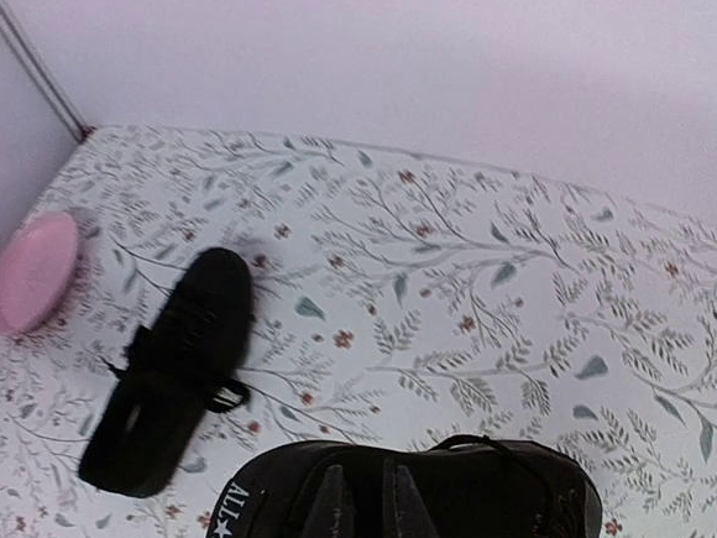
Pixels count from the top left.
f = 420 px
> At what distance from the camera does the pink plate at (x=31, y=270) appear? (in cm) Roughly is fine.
48 cm or so.
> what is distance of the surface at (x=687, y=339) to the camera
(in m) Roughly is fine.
The surface at (x=687, y=339) sits about 0.30 m away.
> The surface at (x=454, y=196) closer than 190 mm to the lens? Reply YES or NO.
NO
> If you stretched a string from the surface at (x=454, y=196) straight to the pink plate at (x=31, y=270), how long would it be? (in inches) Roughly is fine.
My estimate is 23 in.
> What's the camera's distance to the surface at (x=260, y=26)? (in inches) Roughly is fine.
I'd say 15 in.
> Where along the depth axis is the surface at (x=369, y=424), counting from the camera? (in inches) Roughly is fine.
13 in or so.
